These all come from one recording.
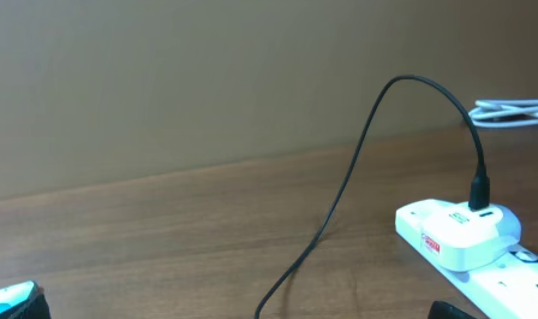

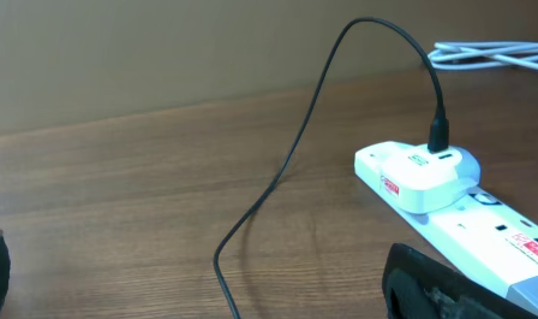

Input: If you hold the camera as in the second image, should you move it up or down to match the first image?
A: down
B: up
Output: B
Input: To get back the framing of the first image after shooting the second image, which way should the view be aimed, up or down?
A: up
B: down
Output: A
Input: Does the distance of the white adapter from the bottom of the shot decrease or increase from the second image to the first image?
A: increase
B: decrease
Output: B
